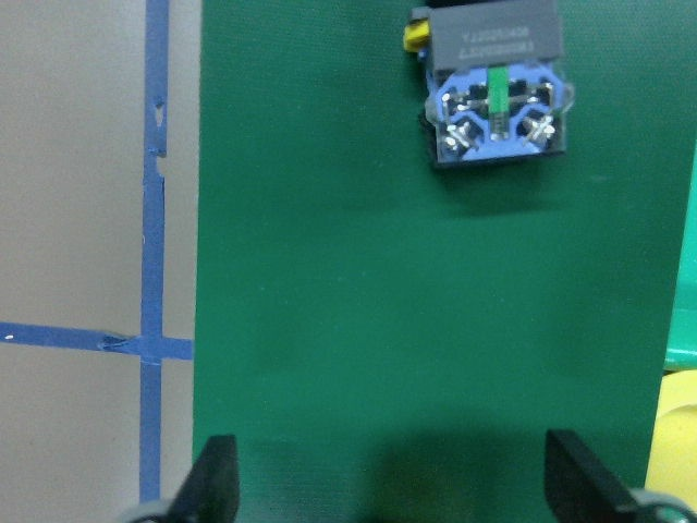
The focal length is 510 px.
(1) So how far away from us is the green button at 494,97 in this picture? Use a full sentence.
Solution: The camera is separated from the green button at 494,97 by 13.0 centimetres.
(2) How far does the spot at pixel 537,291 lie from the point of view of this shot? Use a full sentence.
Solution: In camera coordinates, the spot at pixel 537,291 has a depth of 15.6 centimetres.
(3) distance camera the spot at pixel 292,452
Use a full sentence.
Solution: The estimated depth of the spot at pixel 292,452 from the camera is 16.5 centimetres.
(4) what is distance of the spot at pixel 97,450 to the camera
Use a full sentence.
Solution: Looking through the camera, the spot at pixel 97,450 is about 24.6 centimetres away.
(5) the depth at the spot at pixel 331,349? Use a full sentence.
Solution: The spot at pixel 331,349 has a depth from the camera of 16.0 centimetres.
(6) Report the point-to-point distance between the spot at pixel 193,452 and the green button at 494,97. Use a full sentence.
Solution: In the real scene, the spot at pixel 193,452 and the green button at 494,97 are separated by 14.2 centimetres, point to point.
